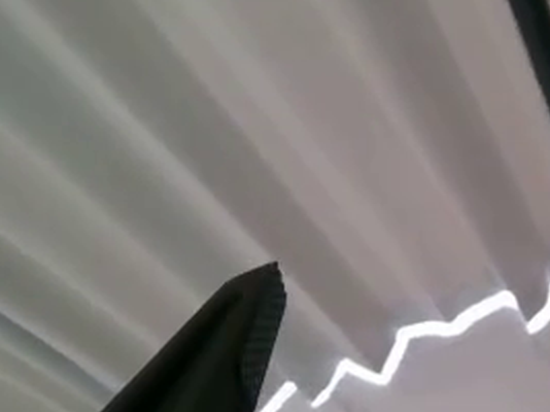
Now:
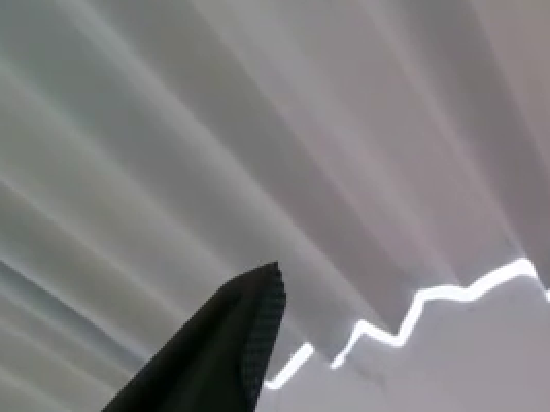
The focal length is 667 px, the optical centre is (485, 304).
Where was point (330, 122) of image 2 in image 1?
[312, 161]
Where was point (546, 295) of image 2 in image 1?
[528, 327]
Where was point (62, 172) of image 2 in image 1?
[45, 213]
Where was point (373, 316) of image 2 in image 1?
[357, 354]
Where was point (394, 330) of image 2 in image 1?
[378, 368]
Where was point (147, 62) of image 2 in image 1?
[130, 106]
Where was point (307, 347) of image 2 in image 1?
[290, 385]
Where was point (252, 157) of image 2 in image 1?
[234, 197]
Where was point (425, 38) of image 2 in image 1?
[403, 79]
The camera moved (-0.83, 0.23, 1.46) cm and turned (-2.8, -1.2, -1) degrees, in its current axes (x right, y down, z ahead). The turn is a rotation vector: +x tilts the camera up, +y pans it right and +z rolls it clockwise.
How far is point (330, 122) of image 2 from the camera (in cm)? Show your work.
Match in image 1: (312, 161)
Lens distortion: small
Corrected for the turn = (312, 161) rotated by (2.8, 1.2, 1) degrees = (328, 124)
Disparity in x = 328 - 330 = -2 px, too small to triangulate
Depth ≈ 116.1 cm
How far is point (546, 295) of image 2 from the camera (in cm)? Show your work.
Match in image 1: (528, 327)
Lens distortion: small
Corrected for the turn = (528, 327) rotated by (2.8, 1.2, 1) degrees = (542, 295)
Disparity in x = 542 - 546 = -4 px, too small to triangulate
Depth ≈ 144.7 cm
